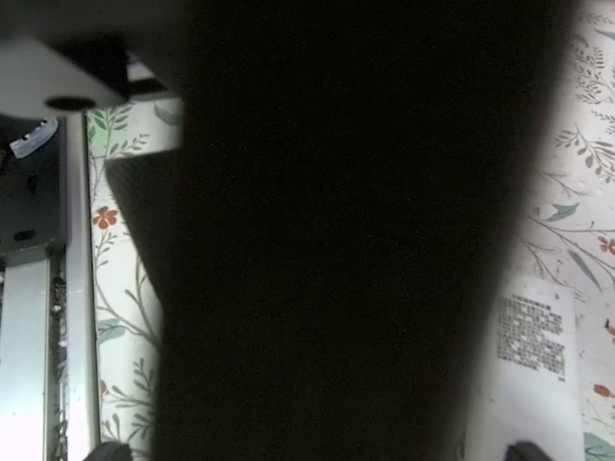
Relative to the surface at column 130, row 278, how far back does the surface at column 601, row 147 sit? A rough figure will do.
92 mm.
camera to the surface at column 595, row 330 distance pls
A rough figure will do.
251 mm.
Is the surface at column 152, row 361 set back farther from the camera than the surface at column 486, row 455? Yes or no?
Yes.
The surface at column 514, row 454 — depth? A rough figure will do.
91 mm.
